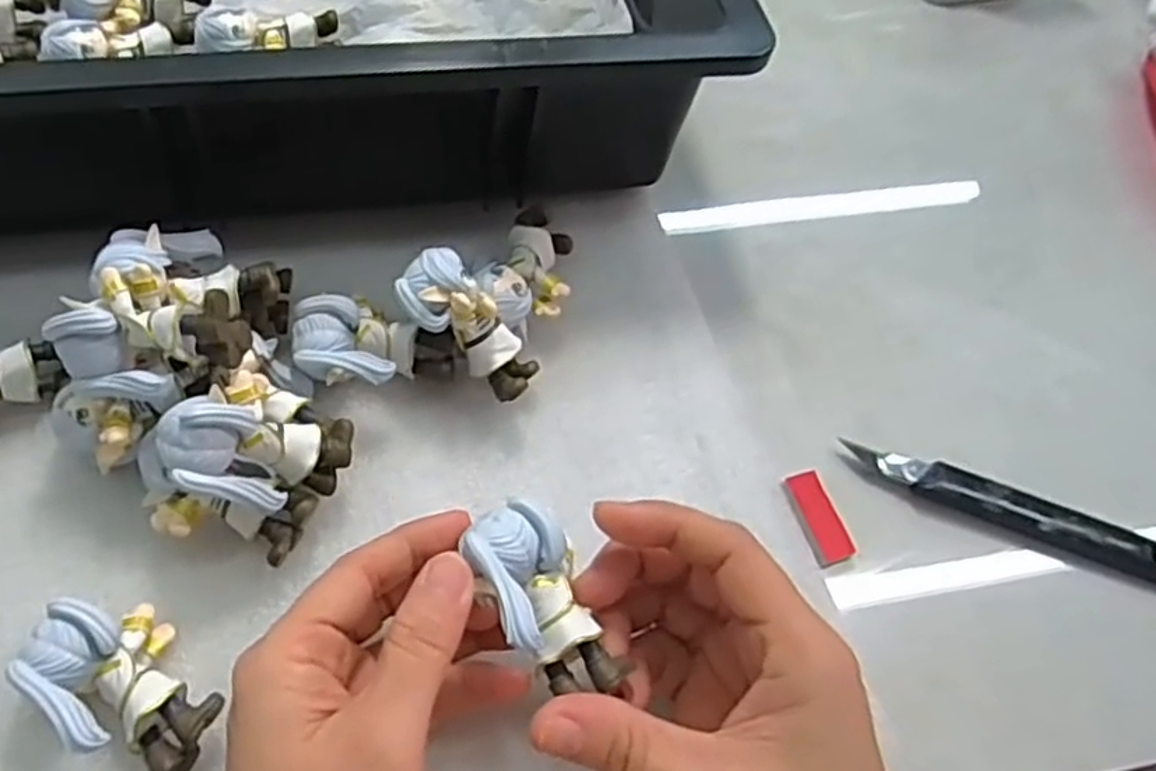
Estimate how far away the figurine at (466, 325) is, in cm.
31.8
